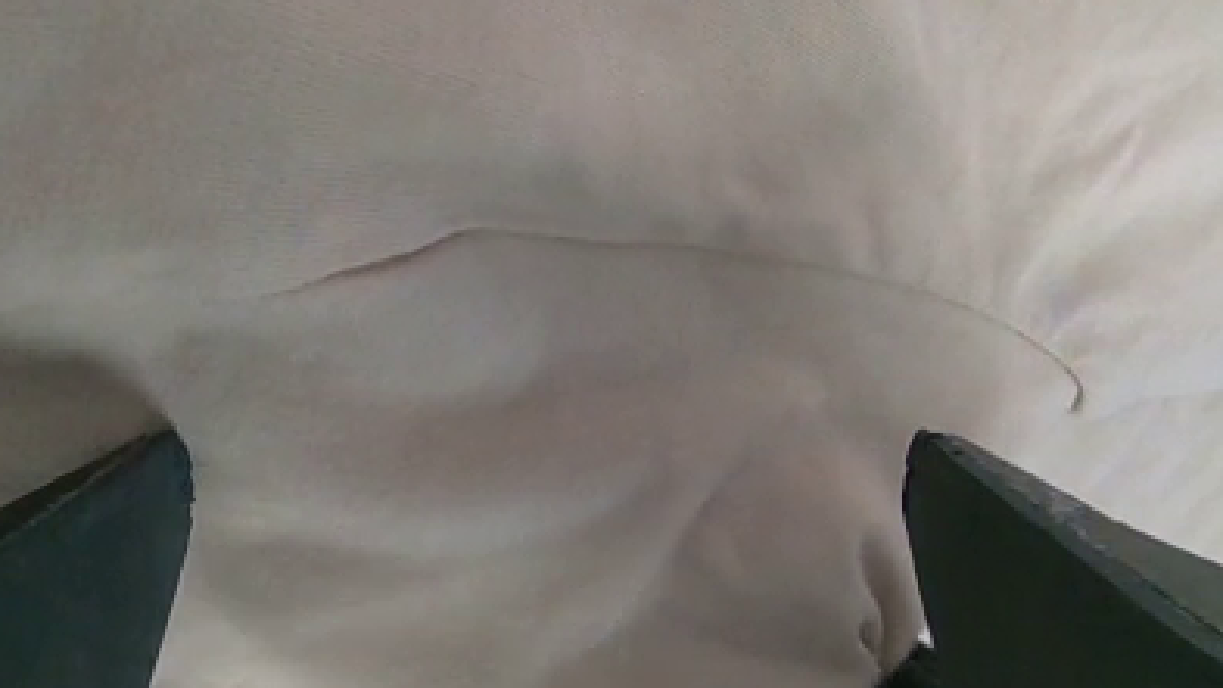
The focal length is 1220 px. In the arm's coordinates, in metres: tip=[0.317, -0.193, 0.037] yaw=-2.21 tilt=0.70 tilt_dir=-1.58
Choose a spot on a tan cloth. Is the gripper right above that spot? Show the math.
Tan cloth: at (477, 42)
Going straight down, the gripper lands at: (446, 396)
Offset right in the image ≈ 0.005 m
Offset up in the image ≈ 0.047 m
Image right, in the arm's axes = (cos(yaw), sin(yaw)) = (cos(-2.21), sin(-2.21)) = (-0.597, -0.803)
Image up, in the arm's axes = (-sin(yaw), cos(yaw)) = (0.803, -0.597)
Move = offset right × image right + offset up × image up = 0.005 × (-0.597, -0.803) + 0.047 × (0.803, -0.597) = (0.035, -0.032) m
Target = tip + move = (0.317, -0.193) + (0.035, -0.032) = (0.352, -0.225) m
Length of the move = √(0.035² + (-0.032)²) = 0.047 m
Lined up (within 0.02 m)? 0.047 ≥ 0.02, so no
